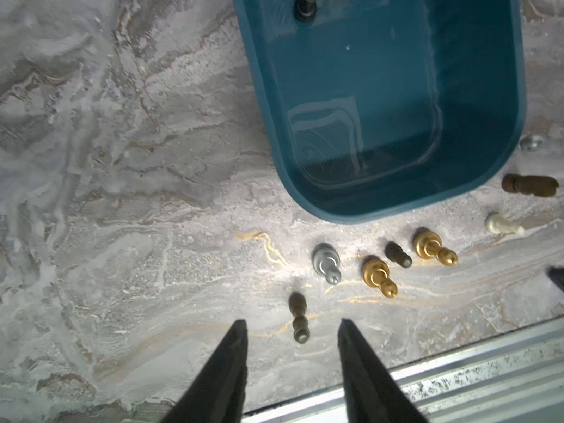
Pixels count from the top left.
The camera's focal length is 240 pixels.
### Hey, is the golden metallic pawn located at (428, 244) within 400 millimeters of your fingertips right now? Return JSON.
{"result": true}

